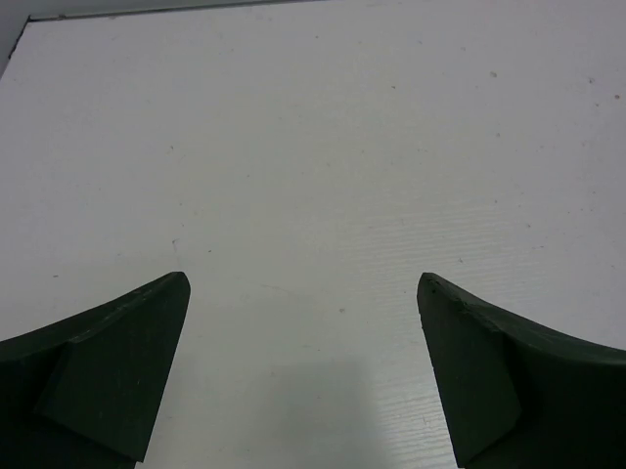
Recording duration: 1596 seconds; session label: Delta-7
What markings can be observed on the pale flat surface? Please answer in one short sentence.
The surface is marked with small, scattered dark specks.

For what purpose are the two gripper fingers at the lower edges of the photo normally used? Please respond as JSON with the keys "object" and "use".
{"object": "gripper fingers", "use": "grasping and holding objects"}

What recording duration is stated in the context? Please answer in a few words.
1596 seconds

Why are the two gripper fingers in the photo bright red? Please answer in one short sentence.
The gripper fingers are not bright red; they are black.

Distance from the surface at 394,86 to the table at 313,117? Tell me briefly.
Estimated: 3.4 inches.

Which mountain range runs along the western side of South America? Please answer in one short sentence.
The Andes run along the western side of South America.

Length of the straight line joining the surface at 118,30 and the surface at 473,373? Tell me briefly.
Straight line: 19.2 inches.

